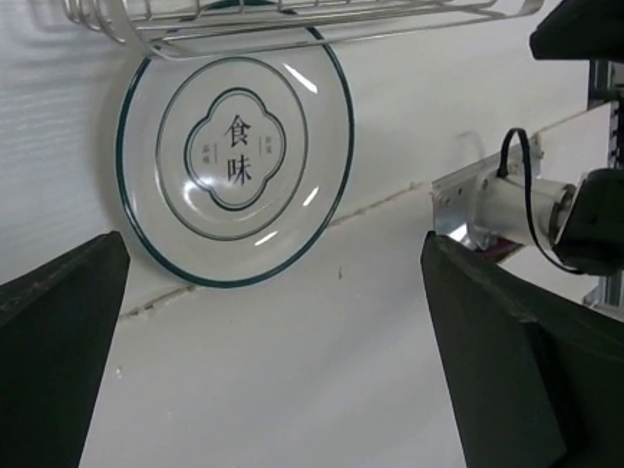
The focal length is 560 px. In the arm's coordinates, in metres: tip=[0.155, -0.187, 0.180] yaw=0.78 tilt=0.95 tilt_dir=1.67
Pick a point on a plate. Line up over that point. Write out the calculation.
Plate: at (235, 144)
Where the gripper would land: (42, 162)
Offset right in the picture: about 0.118 m
Offset up in the picture: about -0.001 m
Picture right, in the arm's axes = (cos(yaw), sin(yaw)) = (cos(0.78), sin(0.78)) = (0.711, 0.703)
Picture up, in the arm's axes = (-sin(yaw), cos(yaw)) = (-0.703, 0.711)
Move = offset right * picture right + offset up * picture up = 0.118 * (0.711, 0.703) + (-0.001) * (-0.703, 0.711) = (0.085, 0.082) m
Target = tip + move = (0.155, -0.187) + (0.085, 0.082) = (0.240, -0.105) m
Distance to move = sqrt(0.085^2 + 0.082^2) = 0.118 m
Lined up before the move (within 0.02 m)? 0.118 >= 0.02, so no
